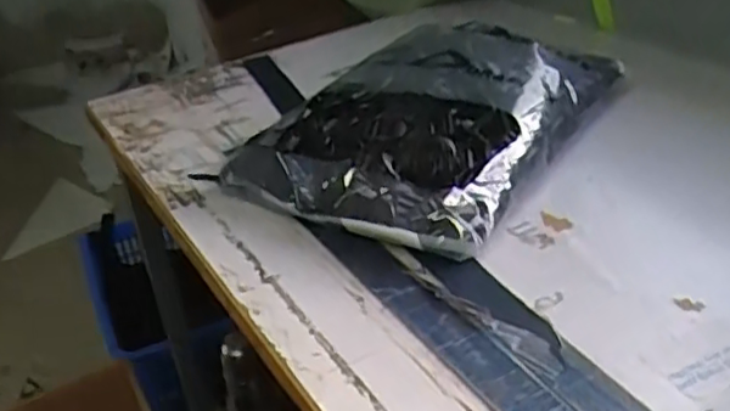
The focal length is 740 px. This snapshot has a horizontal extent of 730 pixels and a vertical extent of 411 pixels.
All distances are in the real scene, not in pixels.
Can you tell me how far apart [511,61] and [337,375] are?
429 millimetres

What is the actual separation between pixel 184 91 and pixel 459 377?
1.897ft

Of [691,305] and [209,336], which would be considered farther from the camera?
[209,336]

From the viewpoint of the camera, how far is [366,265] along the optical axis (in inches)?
23.40

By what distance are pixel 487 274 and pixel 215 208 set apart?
0.928 ft

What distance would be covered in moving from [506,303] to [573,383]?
0.265 ft

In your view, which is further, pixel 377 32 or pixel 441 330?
pixel 377 32

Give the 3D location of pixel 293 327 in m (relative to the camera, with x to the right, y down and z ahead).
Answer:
(-0.051, 0.088, 0.536)

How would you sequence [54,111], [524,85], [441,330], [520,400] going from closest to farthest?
[520,400] < [441,330] < [524,85] < [54,111]

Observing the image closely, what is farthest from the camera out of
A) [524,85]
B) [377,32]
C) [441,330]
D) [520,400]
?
[377,32]

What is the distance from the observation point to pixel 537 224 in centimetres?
62.9

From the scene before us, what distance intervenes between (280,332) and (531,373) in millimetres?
177

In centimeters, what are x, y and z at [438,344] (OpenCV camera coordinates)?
(5.1, 9.6, 51.4)

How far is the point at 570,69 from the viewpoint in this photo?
753 mm

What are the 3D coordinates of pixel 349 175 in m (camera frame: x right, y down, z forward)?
(-0.013, -0.025, 0.632)

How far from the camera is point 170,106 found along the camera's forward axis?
35.22 inches

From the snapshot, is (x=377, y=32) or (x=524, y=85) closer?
(x=524, y=85)

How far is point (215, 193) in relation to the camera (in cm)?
72.1

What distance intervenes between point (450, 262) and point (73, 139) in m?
1.885

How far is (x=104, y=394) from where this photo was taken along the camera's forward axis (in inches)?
31.92

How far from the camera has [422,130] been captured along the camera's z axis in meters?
0.678

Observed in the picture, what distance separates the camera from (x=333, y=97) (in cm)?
74.9

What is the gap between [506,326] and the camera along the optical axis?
51.5cm
